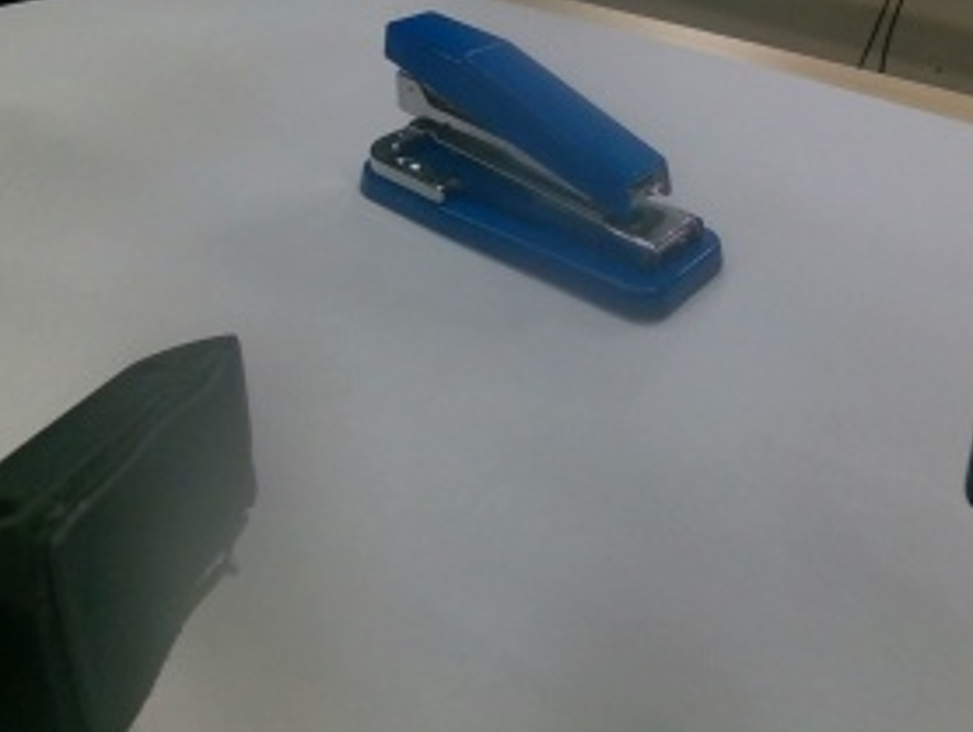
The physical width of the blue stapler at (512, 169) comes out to 5.7 cm.
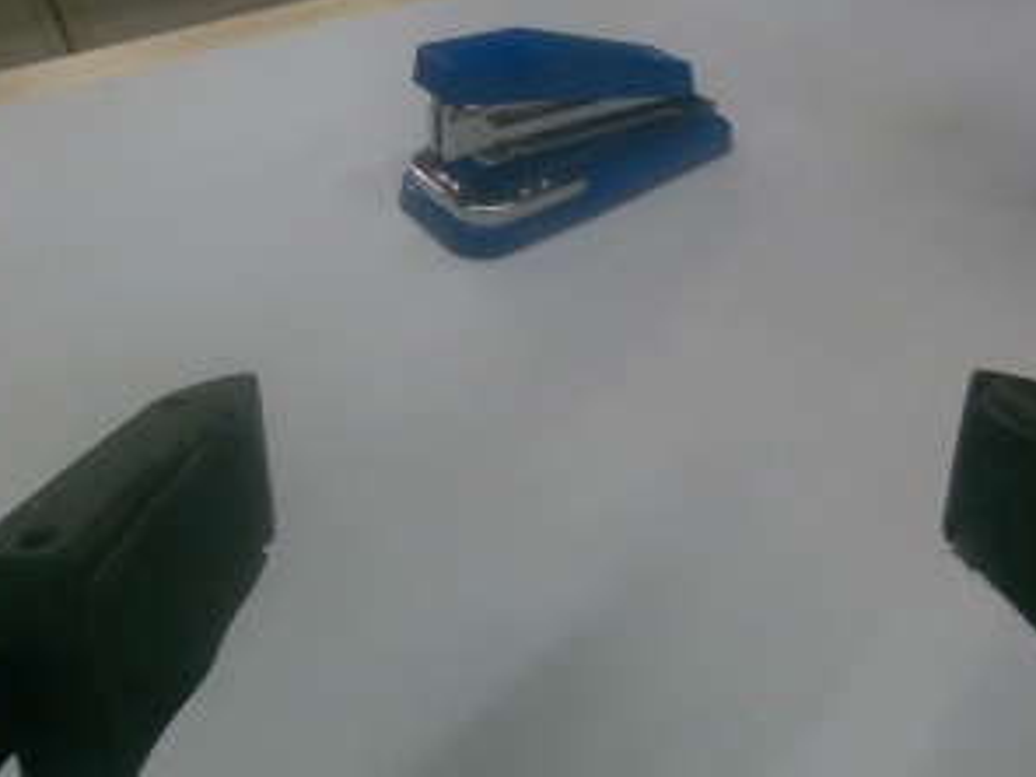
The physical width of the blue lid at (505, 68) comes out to 2.3 cm.
